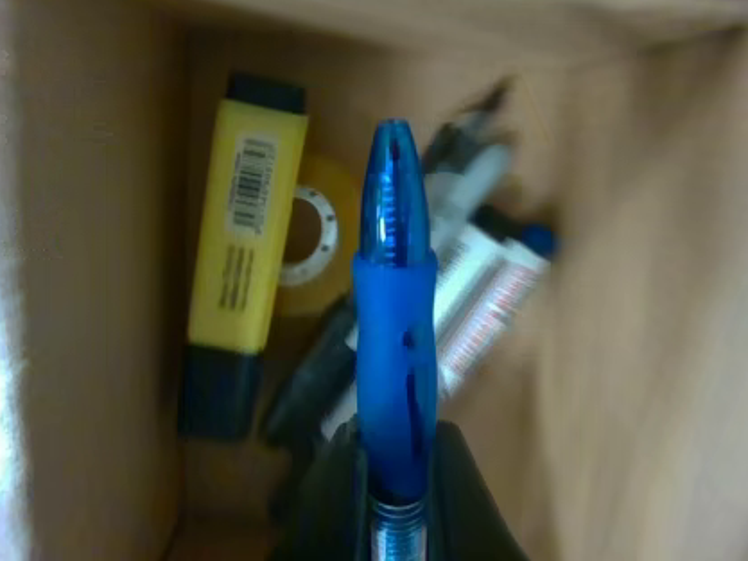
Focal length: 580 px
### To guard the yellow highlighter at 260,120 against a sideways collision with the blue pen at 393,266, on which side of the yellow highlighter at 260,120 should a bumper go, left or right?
Right.

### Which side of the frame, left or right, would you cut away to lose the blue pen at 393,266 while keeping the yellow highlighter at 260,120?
Right.

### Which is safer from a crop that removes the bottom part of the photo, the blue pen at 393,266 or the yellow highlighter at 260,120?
The yellow highlighter.

